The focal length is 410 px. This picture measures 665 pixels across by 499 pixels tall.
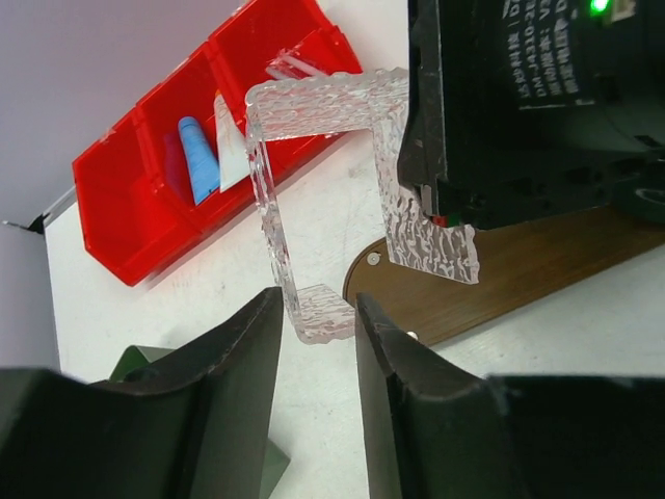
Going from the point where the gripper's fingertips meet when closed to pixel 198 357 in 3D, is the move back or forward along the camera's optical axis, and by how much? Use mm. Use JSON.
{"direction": "back", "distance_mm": 64}

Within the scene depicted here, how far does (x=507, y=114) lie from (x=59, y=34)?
572 mm

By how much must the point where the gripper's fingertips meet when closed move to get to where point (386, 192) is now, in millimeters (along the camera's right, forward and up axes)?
(35, 73, 50)

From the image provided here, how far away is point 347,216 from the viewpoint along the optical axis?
0.411 meters

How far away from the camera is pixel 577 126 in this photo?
0.087m

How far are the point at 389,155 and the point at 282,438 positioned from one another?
0.289 meters

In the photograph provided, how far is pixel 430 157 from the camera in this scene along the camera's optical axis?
11.3 centimetres

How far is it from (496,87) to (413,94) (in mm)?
62

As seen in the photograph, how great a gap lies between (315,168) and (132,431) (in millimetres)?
412

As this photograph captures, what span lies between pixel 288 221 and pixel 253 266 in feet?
0.206

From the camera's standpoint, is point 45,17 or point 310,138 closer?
point 310,138

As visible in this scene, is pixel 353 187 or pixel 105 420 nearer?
pixel 105 420

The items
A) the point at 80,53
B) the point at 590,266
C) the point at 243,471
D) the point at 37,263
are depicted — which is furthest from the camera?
the point at 37,263

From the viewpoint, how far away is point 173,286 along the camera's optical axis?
497 millimetres

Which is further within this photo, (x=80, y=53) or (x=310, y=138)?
(x=80, y=53)

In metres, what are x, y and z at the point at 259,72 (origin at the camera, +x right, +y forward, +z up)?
(-0.087, 0.501, 0.224)

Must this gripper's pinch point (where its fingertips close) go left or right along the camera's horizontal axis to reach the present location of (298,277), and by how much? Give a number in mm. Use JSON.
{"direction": "left", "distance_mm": 27}

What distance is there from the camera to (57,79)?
521 mm

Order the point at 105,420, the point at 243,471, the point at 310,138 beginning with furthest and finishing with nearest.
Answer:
the point at 310,138
the point at 243,471
the point at 105,420

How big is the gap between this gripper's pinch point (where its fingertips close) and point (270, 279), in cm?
29.1

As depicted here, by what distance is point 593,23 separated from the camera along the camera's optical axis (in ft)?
0.225

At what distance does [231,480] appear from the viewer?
0.287 feet

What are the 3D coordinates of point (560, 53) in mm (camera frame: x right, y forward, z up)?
(44, 76, 38)

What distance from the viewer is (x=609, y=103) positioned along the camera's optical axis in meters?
0.074

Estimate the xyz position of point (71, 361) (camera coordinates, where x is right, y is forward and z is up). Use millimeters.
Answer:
(-350, 547, -145)

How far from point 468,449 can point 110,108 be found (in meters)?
0.678

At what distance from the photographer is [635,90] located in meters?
0.068
